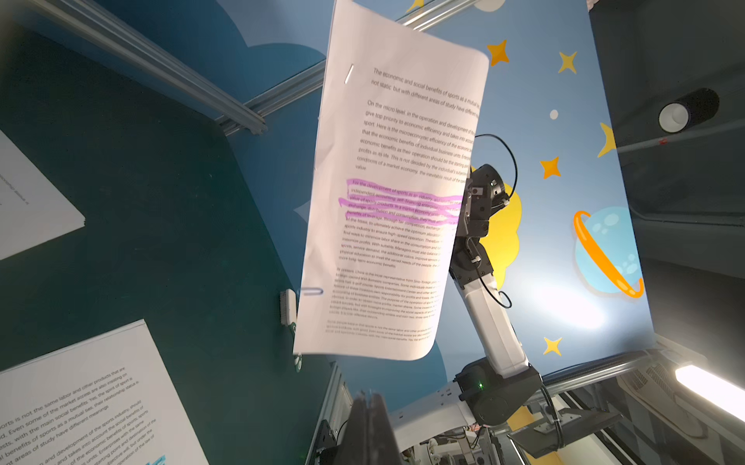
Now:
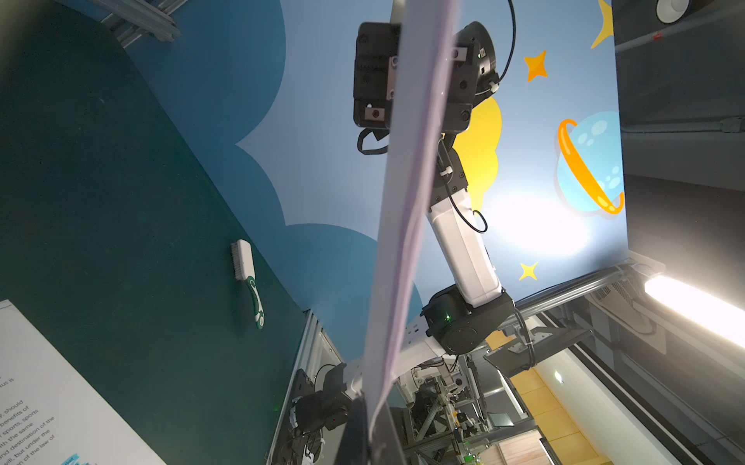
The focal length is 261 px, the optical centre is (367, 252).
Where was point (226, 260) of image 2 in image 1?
[274, 306]
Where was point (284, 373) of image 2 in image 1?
[310, 420]
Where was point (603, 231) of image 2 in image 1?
[626, 313]
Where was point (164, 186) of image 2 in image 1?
[241, 240]
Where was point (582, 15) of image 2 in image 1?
[586, 132]
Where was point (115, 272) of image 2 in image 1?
[205, 306]
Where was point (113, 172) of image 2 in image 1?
[212, 227]
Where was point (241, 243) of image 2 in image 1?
[289, 292]
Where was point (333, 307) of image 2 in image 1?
[357, 362]
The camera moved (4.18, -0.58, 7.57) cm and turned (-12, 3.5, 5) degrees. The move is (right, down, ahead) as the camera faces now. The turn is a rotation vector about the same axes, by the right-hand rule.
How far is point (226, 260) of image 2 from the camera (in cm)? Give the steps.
In image 1: (274, 306)
Lens distortion: small
Corrected for the turn = (274, 306) rotated by (12, -3.5, -5) degrees = (261, 260)
Shift in x = 261 - 226 = 35 px
Pixels from centre = 261 - 367 = -106 px
Depth = (focal length * move right - pixels from centre * move ahead) / shift = (261 * 4.18 - (-106) * 7.57) / 35 = (1090.98 - (-802.42)) / 35 = 1893.4 / 35 = 54.1 cm
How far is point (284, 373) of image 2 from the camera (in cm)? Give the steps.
In image 1: (310, 420)
Lens distortion: small, but non-square pixels can throw off triangulation
Depth: about 57.0 cm
